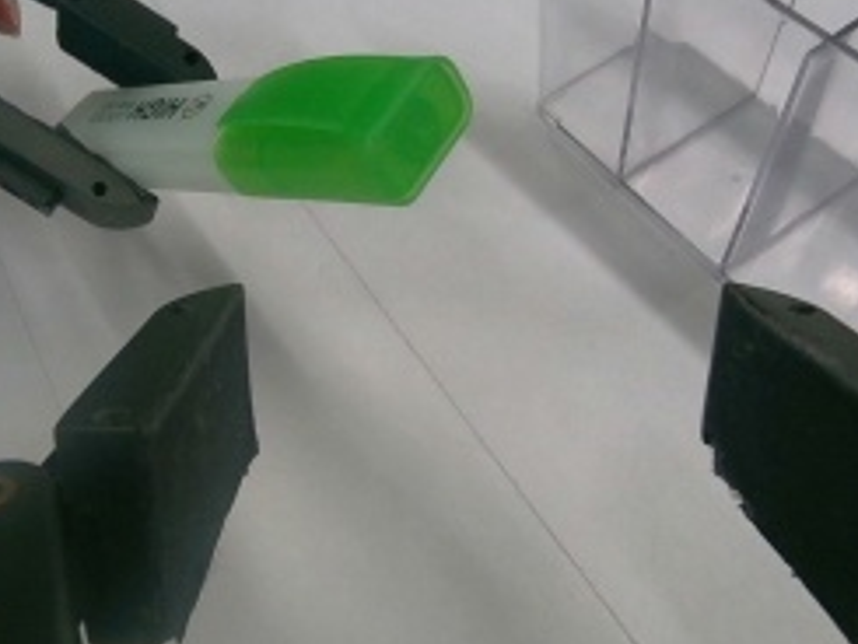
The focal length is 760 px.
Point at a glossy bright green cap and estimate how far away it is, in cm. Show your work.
Pixel: (337, 131)
Edges: (344, 57), (344, 197)
Size in the image = 197 - 57 = 140 px
Real size ≈ 2.3 cm
Depth = focal length * real size / size in the image = 760 * 2.3 / 140 = 12.5 cm
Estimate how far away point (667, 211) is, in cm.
22.1
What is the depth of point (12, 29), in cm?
19.5
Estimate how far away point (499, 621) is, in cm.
17.1
